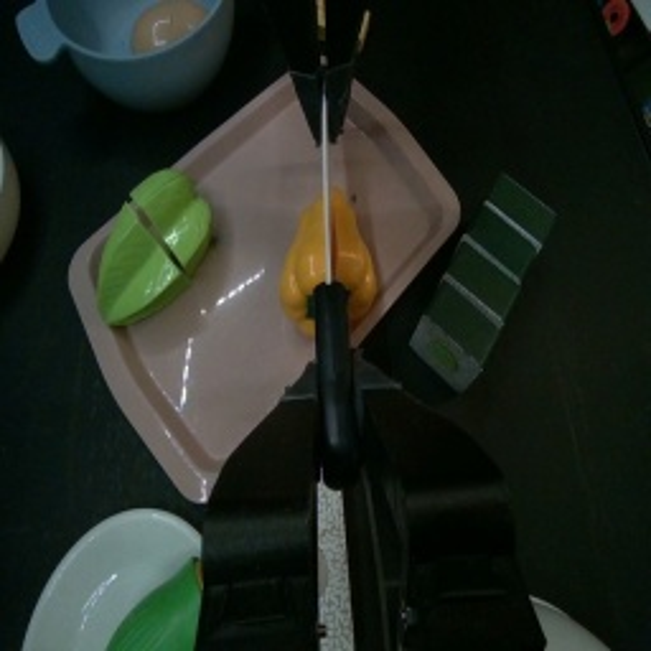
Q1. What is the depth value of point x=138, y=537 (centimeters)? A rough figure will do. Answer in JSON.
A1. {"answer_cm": 20}

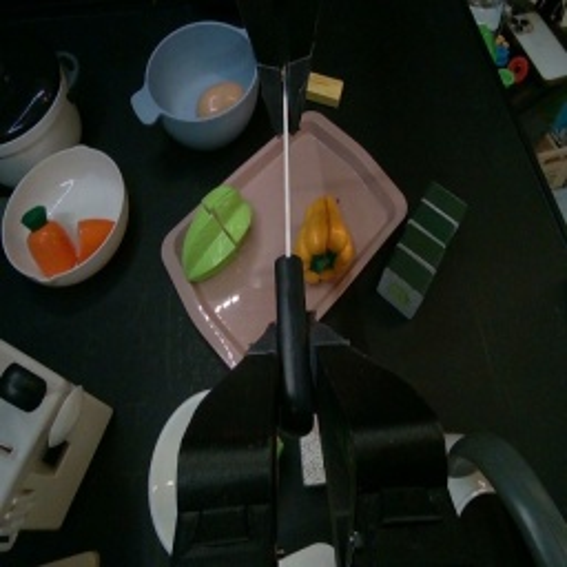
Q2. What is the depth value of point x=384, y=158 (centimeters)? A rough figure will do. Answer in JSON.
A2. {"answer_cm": 41}

